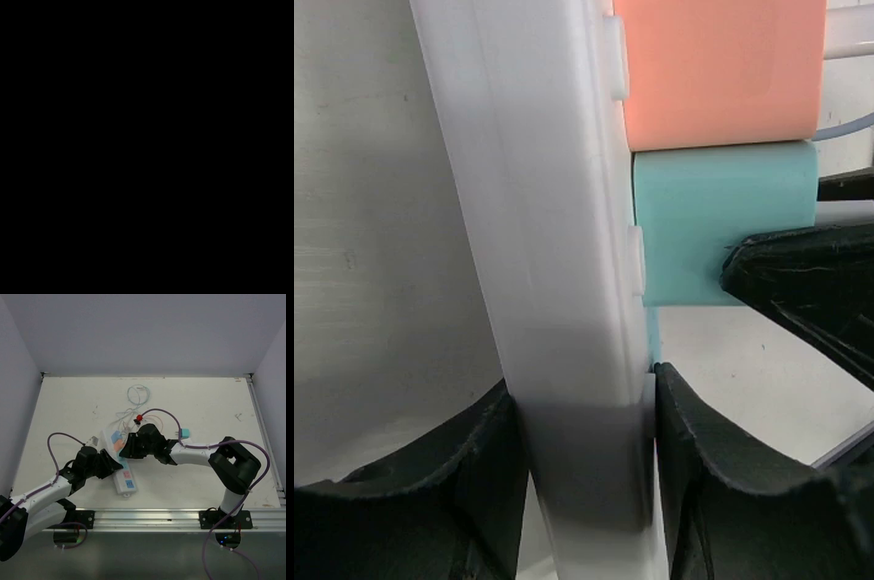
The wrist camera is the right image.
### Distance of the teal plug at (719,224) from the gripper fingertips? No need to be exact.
Estimated at 6 cm.

